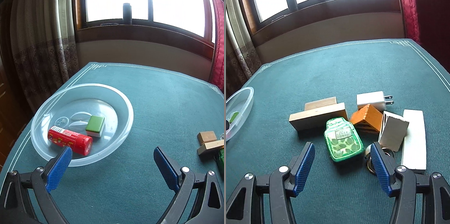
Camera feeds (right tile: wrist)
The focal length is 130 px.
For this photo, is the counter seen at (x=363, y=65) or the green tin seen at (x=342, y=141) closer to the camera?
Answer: The green tin
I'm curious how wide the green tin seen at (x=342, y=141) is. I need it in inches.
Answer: 1.6 inches
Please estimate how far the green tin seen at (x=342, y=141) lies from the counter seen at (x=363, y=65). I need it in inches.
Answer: 9.0 inches
